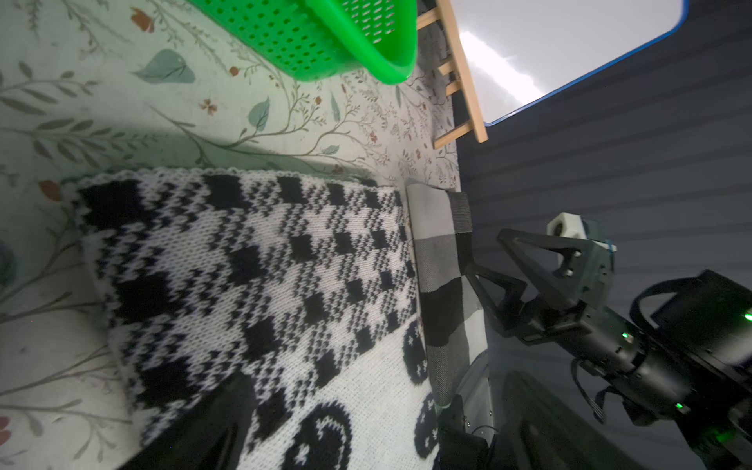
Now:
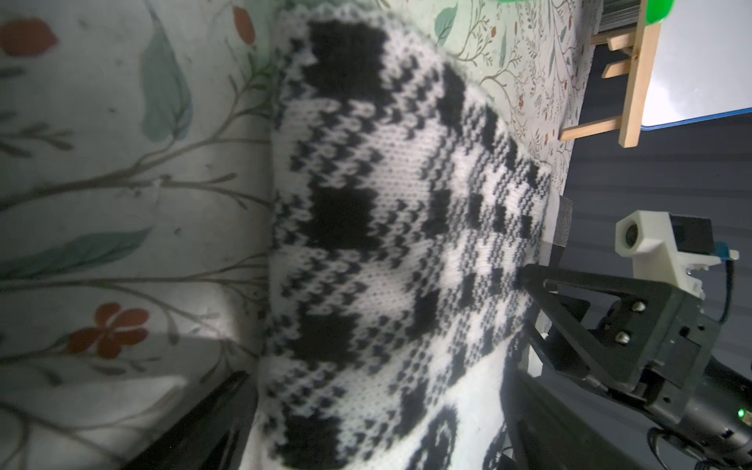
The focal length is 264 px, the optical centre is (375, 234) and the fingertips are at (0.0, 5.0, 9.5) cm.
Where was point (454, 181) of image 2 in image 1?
[258, 238]
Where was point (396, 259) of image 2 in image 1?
[206, 308]
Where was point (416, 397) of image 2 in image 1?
[272, 405]
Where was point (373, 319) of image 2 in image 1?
[203, 356]
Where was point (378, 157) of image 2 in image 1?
[159, 250]
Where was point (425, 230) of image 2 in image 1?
[232, 281]
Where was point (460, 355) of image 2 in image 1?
[325, 360]
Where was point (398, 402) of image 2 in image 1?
[253, 413]
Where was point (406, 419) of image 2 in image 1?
[265, 424]
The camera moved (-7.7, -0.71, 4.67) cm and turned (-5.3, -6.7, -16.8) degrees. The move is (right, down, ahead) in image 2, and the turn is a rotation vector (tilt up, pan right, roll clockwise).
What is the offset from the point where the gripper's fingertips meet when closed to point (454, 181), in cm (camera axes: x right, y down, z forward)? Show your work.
Match in image 1: (258, 238)
Lens distortion: small
Corrected for the turn = (258, 238) rotated by (5.3, 6.7, 16.8) degrees = (299, 186)
Parallax in x = 299 - 454 = -155 px
Pixels from centre = 299 - 375 = -76 px
Depth = (focal length × move right - pixels from centre × move ahead) / parallax = (264 × (-7.7) - (-76) × 4.67) / (-155) = (-2032.8 - (-354.92)) / (-155) = -1677.88 / (-155) = 10.8 cm
Right of the camera ≈ 3.2 cm
Down from the camera ≈ -2.0 cm
Offset = (right, down, depth) - fingertips = (3.2, -2.0, 10.8) - (0.0, 5.0, 9.5) = (3.2, -7.0, 1.3) cm
Between the fingers? no
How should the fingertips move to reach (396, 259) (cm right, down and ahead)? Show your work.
Match in image 1: (206, 308)
Lens distortion: small
Corrected for the turn = (206, 308) rotated by (5.3, 6.7, 16.8) degrees = (239, 235)
Parallax in x = 239 - 396 = -157 px
Pixels from centre = 239 - 375 = -136 px
Depth = (focal length × move right - pixels from centre × move ahead) / parallax = (264 × (-7.7) - (-136) × 4.67) / (-157) = (-2032.8 - (-635.12)) / (-157) = -1397.68 / (-157) = 8.9 cm
Right of the camera = (x - centre x) × depth / focal length = (396 - 375) × 8.9 / 264 = 0.7 cm
Down from the camera = (y - centre y) × depth / focal length = (259 - 234) × 8.9 / 264 = 0.8 cm
Offset = (right, down, depth) - fingertips = (0.7, 0.8, 8.9) - (0.0, 5.0, 9.5) = (0.7, -4.2, -0.6) cm
Between the fingers? no
